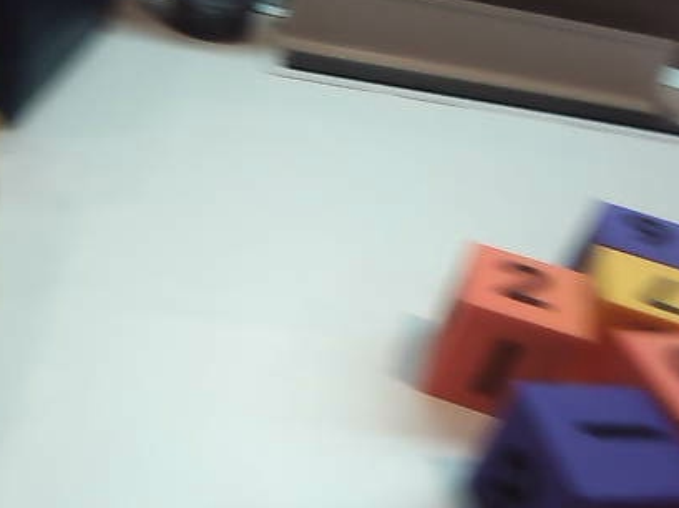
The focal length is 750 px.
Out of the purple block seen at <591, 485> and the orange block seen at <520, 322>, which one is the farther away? The orange block.
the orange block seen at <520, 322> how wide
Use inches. About 2.1 in.
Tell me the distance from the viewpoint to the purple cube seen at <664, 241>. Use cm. About 36.6 cm.
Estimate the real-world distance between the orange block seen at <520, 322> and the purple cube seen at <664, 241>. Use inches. About 5.1 in.
